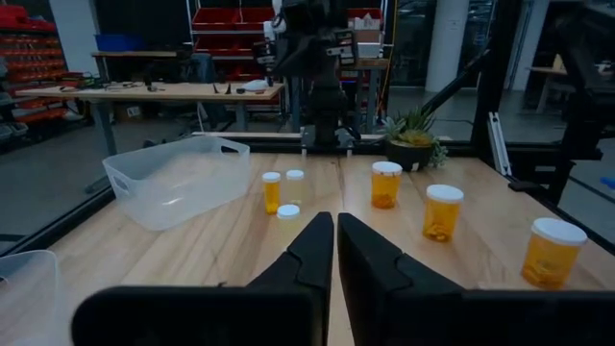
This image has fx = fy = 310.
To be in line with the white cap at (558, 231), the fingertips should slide 25.2 cm to the right.
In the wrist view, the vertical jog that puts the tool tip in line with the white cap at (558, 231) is 11.1 cm down.
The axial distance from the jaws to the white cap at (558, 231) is 19.0 cm.
